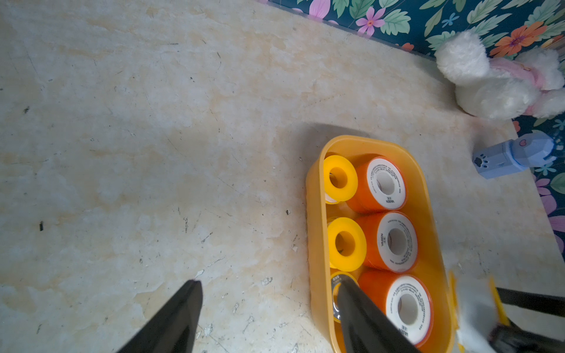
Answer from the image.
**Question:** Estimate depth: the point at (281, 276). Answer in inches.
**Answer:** Somewhere near 10 inches.

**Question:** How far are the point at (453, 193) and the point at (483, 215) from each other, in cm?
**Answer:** Estimated: 8 centimetres.

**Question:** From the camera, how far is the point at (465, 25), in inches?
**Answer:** About 18 inches from the camera.

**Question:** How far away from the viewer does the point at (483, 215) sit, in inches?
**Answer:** 15 inches or so.

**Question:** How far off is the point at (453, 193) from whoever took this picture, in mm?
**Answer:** Roughly 378 millimetres.

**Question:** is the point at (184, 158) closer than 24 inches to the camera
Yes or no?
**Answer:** yes

